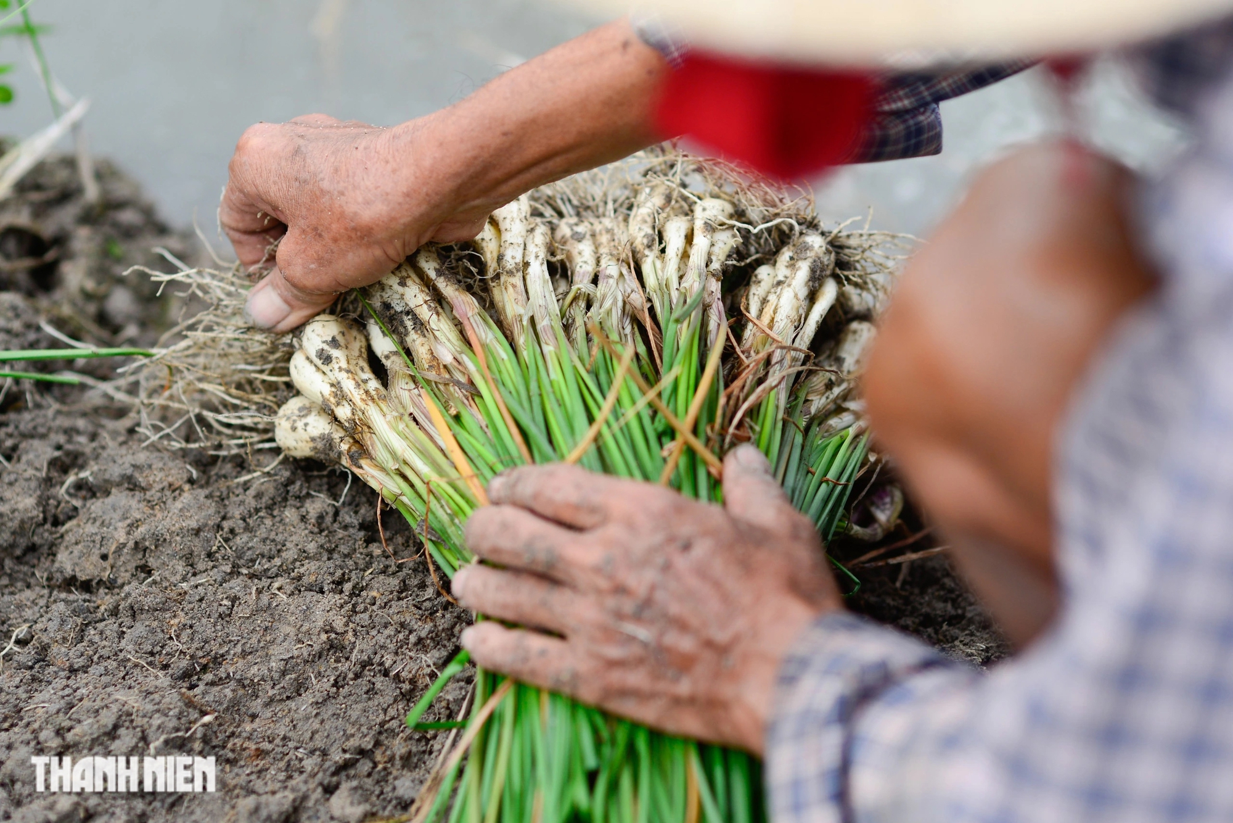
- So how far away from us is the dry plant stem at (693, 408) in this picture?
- approximately 63.9 cm
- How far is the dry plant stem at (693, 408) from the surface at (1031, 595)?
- approximately 20.9 cm
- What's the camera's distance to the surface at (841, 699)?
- approximately 48.6 cm
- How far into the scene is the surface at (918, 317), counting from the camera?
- approximately 47.3 cm
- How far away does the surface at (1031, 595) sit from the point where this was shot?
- approximately 48.2 cm
